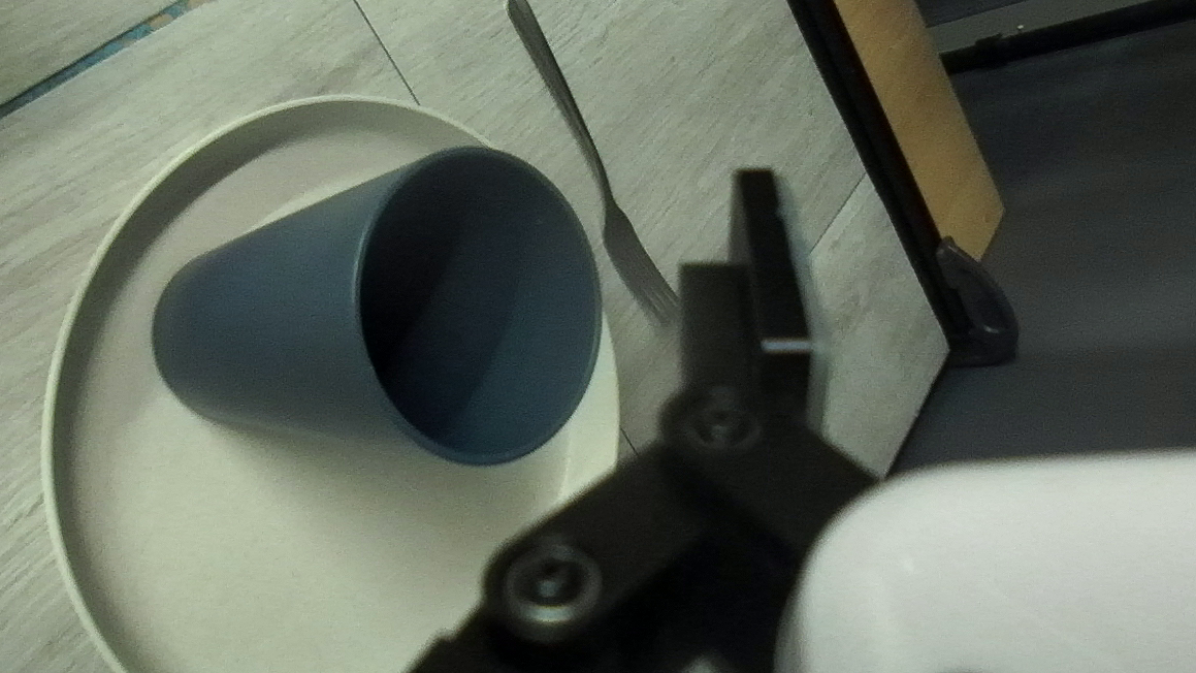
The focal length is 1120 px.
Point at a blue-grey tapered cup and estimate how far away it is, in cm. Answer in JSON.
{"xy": [394, 315], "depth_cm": 40.0}
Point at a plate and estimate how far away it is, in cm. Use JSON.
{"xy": [270, 554], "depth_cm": 41.1}
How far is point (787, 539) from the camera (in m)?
0.09
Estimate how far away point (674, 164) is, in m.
0.61
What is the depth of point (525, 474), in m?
0.50
